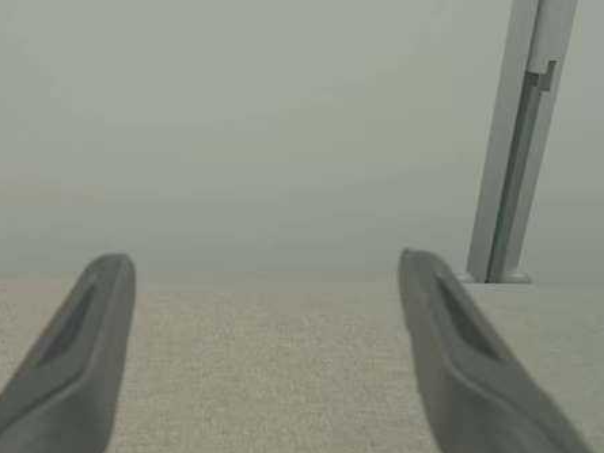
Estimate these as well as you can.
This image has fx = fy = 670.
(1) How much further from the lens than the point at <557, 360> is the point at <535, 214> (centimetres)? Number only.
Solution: 42.3
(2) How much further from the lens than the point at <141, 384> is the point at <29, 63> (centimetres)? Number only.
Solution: 31.2
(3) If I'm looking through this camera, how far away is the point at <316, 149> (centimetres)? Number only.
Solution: 74.7
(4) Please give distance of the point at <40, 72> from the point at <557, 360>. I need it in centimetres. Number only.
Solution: 56.0
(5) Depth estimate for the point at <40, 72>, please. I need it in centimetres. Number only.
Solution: 67.6
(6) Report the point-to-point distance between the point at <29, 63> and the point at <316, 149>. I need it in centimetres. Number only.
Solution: 31.9
